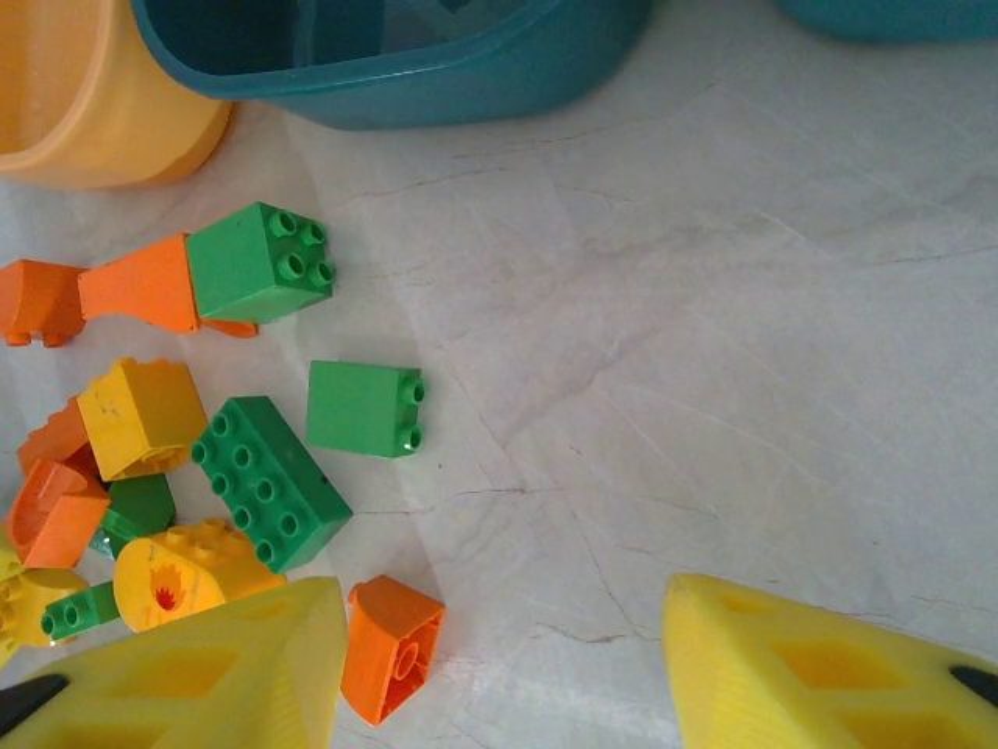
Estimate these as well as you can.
If a line-scan sensor read this frame column by column starting from the right edge, which would it capture first, the green brick at (261, 266) or the orange curved brick at (39, 295)?

the green brick

If the arm carries something sideways from the green brick at (261, 266) to the orange curved brick at (39, 295), which direction does it move across the picture, right or left?

left

To crop the small yellow studded brick at (184, 570) out of the photo while keeping the green brick at (261, 266), which edge should you trim from: top or bottom?

bottom

In a y-up frame laid over the photo, is the y component of the offset vector from the green brick at (261, 266) toward the small yellow studded brick at (184, 570) negative or positive?

negative

